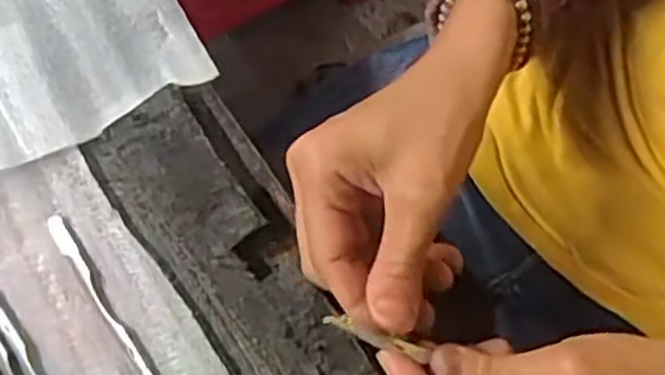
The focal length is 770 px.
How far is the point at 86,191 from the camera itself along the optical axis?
0.352 meters

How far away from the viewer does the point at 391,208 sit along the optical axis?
0.296 meters

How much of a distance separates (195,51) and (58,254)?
0.118 m

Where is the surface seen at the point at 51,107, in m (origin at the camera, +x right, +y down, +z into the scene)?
(-0.135, -0.038, 0.356)

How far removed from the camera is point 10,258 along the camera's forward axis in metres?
0.345

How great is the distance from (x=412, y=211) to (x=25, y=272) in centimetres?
17.9

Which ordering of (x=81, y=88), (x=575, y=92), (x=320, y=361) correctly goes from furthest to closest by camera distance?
1. (x=575, y=92)
2. (x=81, y=88)
3. (x=320, y=361)

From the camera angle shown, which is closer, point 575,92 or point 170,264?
point 170,264

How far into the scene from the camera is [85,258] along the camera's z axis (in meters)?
0.342

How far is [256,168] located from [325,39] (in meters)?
0.672

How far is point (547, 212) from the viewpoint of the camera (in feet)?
1.460

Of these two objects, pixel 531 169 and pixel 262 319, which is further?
pixel 531 169

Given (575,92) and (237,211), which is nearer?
(237,211)

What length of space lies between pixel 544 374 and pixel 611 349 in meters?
0.025

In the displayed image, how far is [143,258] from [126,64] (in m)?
0.097

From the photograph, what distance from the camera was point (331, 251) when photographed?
307 millimetres

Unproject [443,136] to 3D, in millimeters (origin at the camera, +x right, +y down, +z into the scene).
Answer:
(41, -20, 300)

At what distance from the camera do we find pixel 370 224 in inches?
13.60

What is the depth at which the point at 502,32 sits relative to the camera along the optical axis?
31.5 cm

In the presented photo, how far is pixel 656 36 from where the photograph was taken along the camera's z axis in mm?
391

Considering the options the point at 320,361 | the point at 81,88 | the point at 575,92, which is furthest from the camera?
the point at 575,92

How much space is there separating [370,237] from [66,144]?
14.7cm

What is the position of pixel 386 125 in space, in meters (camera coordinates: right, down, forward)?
(0.020, -0.024, 0.303)
